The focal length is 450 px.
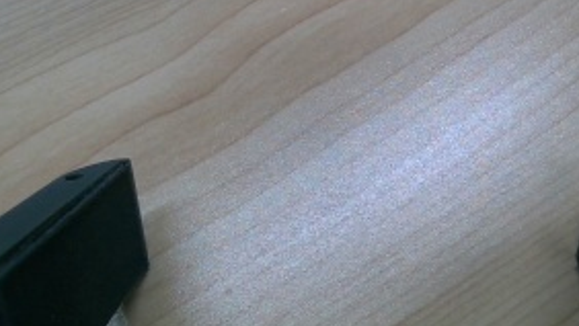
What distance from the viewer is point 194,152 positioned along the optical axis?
4.21 inches

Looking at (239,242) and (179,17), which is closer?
(239,242)

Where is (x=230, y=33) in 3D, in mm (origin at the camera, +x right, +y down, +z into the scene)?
(-15, -34, 122)

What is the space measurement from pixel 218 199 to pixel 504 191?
0.213 ft

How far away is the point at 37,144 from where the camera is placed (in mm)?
111

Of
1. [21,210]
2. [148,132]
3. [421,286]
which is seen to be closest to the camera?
[21,210]

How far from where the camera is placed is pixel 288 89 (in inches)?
4.45

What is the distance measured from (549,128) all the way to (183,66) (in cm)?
9.3

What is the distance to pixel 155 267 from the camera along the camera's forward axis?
9.6cm

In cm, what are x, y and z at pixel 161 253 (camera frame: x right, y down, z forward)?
(-2.7, 1.9, 9.7)

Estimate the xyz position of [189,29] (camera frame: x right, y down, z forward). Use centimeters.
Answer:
(-2.6, -3.5, 12.3)

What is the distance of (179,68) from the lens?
0.387 feet

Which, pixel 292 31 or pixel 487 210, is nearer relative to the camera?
pixel 487 210

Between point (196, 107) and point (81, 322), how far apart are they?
0.058 metres

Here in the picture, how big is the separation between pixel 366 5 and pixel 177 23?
51mm

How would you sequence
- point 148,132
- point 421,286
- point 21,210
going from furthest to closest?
point 148,132 > point 421,286 > point 21,210

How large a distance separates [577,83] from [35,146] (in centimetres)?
13.4

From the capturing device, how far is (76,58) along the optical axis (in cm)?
12.1

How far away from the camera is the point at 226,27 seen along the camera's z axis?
0.123m

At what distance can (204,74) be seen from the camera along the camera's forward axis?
4.59 inches

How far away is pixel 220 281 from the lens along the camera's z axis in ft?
0.306

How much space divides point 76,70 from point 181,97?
29mm
